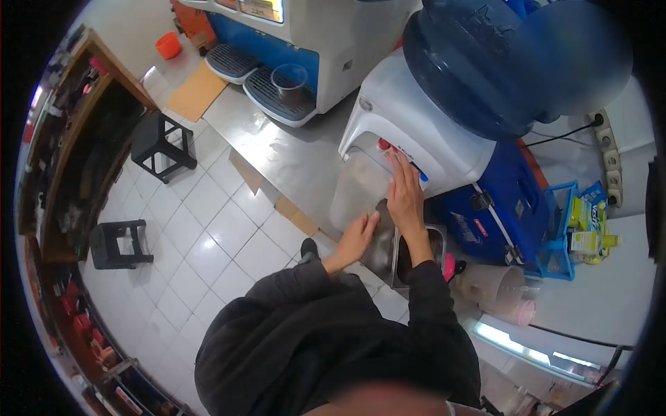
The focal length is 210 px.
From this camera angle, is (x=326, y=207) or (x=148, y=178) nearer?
(x=326, y=207)

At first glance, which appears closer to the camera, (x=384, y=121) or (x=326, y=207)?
(x=384, y=121)

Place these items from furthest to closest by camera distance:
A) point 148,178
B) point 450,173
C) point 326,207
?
1. point 148,178
2. point 326,207
3. point 450,173

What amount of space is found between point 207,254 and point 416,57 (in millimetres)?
1538

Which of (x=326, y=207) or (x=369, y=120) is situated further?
(x=326, y=207)

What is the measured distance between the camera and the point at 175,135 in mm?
1251

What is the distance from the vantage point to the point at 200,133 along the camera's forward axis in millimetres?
1318

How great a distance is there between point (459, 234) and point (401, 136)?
1.325ft

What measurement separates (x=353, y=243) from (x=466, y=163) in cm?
25.0

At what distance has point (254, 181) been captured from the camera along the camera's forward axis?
3.407 ft

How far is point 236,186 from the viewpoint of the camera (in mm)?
1328

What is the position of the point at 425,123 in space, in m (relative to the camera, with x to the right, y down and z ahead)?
(0.138, -0.139, 0.304)

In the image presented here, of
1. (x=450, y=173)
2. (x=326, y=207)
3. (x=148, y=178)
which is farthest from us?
(x=148, y=178)

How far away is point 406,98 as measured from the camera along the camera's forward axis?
295mm

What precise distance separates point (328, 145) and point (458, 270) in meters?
0.589

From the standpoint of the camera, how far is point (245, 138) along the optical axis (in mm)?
587

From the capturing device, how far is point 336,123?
619 millimetres

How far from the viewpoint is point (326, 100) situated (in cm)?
50.3

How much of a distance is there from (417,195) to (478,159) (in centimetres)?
13.8

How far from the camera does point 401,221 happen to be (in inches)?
15.25

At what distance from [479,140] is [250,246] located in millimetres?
1358

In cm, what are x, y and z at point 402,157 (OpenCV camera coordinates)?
(11.7, -9.8, 37.8)

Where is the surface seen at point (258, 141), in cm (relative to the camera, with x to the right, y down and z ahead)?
(-24.9, -20.9, 59.3)
